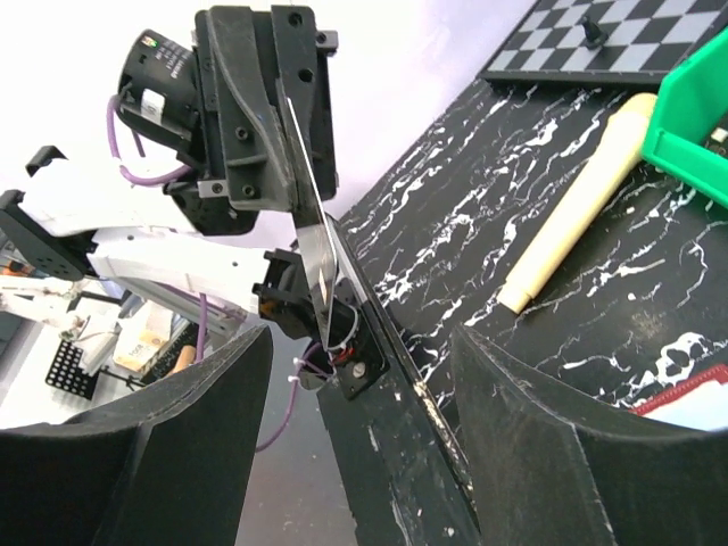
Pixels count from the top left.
camera range to pixel [513, 404]:
8.6 cm
camera range to pixel [430, 422]:
44.1 cm
camera range to pixel [587, 225]:
41.2 cm
camera range to pixel [611, 150]:
40.5 cm
camera range to pixel [209, 290]:
51.4 cm
camera range to pixel [518, 147]:
55.8 cm
pixel [513, 404]–pixel [209, 290] distance:
47.6 cm
pixel [402, 288] distance to camera:
57.6 cm
